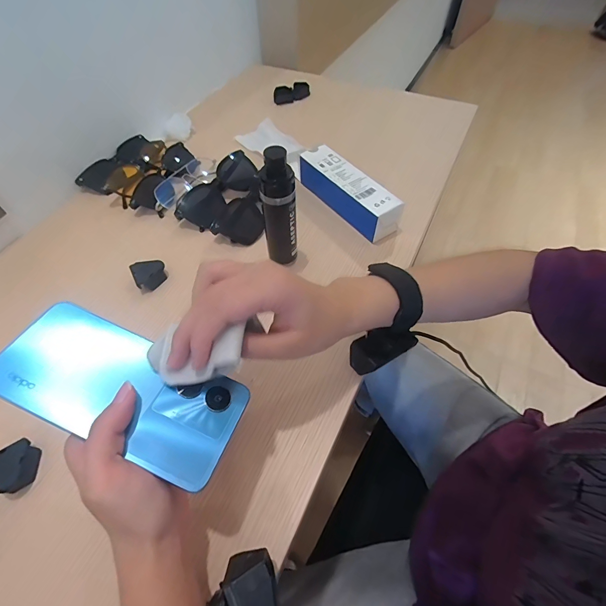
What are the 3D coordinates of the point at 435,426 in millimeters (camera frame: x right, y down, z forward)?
(223, 209, 564)

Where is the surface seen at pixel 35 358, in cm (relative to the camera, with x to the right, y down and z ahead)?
(-18.2, 3.8, 22.0)

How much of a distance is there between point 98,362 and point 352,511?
0.53m

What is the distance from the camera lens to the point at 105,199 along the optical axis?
48.3 cm

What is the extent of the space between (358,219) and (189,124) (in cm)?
36.6

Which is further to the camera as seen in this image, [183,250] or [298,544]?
[298,544]

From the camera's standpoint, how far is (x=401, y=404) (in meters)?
0.59

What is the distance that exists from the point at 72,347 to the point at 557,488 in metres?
0.38

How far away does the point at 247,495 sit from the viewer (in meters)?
0.27

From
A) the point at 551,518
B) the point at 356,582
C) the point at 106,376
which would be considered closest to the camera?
the point at 106,376

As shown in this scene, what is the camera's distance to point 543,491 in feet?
0.90

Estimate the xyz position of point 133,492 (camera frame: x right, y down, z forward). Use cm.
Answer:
(-9.6, 10.7, 18.3)

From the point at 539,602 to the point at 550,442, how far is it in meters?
0.12

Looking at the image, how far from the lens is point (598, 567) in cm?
20.4

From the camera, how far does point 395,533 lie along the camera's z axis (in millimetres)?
543

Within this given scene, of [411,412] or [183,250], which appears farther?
[411,412]

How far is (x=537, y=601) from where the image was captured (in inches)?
8.84

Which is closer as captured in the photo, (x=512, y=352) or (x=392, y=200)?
(x=392, y=200)

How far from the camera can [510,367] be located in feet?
3.72

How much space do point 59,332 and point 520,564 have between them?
389mm

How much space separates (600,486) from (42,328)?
401 millimetres

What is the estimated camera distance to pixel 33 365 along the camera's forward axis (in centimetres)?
21.7

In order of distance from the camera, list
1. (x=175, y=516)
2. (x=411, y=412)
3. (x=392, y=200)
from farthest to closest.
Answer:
(x=411, y=412) > (x=392, y=200) > (x=175, y=516)
